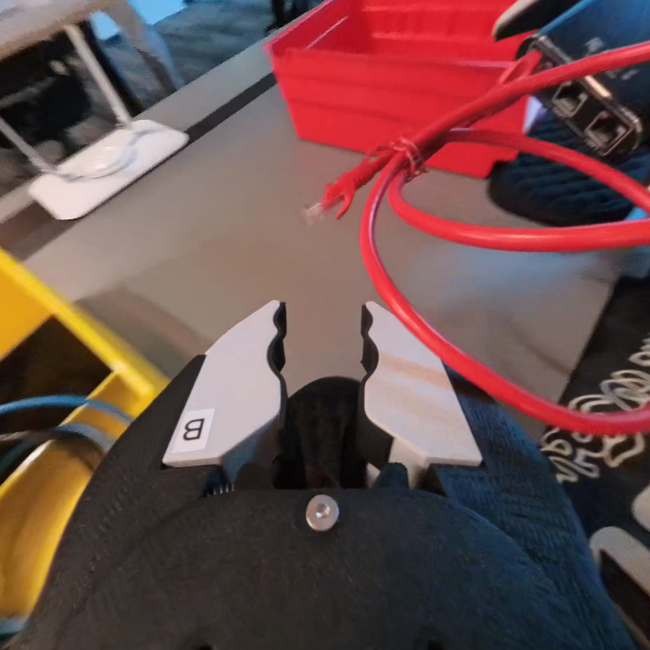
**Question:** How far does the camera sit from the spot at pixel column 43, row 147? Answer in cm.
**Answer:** The camera is separated from the spot at pixel column 43, row 147 by 184.9 cm.

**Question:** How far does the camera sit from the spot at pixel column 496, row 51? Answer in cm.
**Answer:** The camera is separated from the spot at pixel column 496, row 51 by 35.2 cm.

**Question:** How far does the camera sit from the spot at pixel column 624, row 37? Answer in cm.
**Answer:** The camera is separated from the spot at pixel column 624, row 37 by 12.2 cm.

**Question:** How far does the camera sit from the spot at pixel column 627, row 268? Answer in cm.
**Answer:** The camera is separated from the spot at pixel column 627, row 268 by 23.0 cm.

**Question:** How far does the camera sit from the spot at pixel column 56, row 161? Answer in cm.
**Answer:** The camera is separated from the spot at pixel column 56, row 161 by 182.5 cm.

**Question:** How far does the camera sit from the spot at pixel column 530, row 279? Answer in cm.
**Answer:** The camera is separated from the spot at pixel column 530, row 279 by 23.8 cm.

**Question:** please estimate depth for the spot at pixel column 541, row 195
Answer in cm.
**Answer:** Measured from the camera, the spot at pixel column 541, row 195 is 25.8 cm away.

